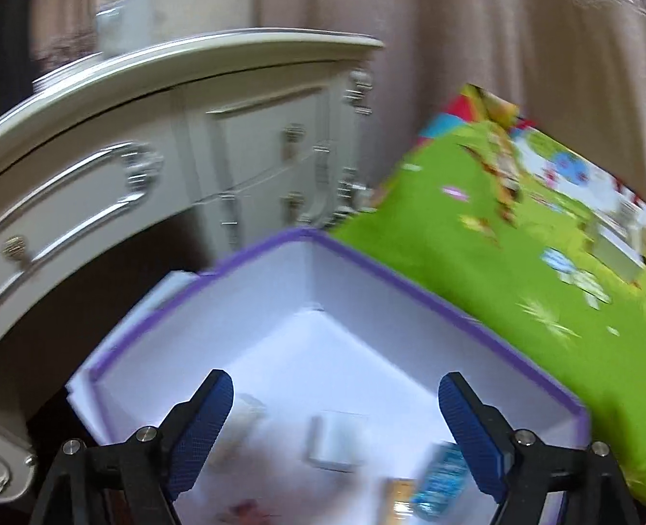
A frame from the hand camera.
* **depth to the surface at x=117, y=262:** 0.36 metres
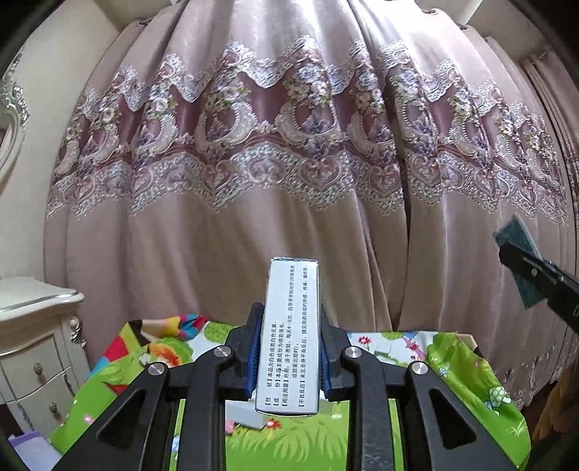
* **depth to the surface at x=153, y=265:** 0.60 metres
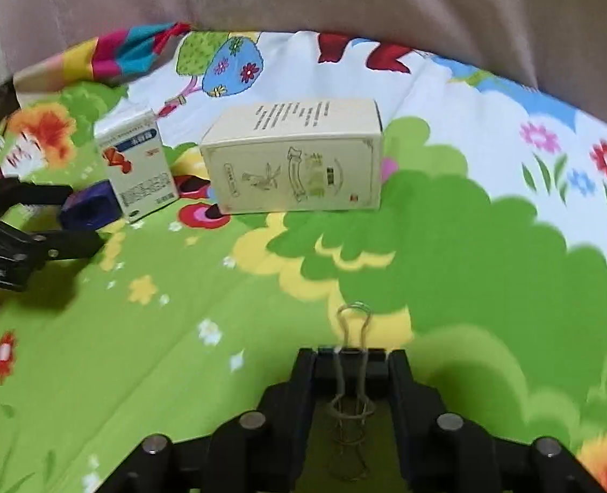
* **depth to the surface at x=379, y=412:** 0.11 metres
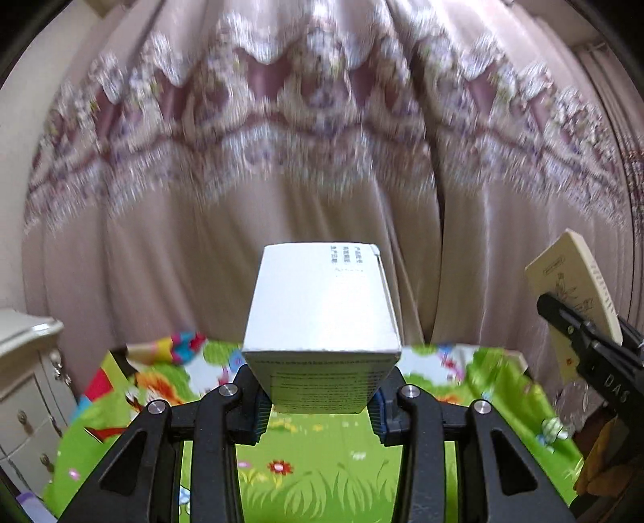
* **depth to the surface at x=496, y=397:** 0.38 metres
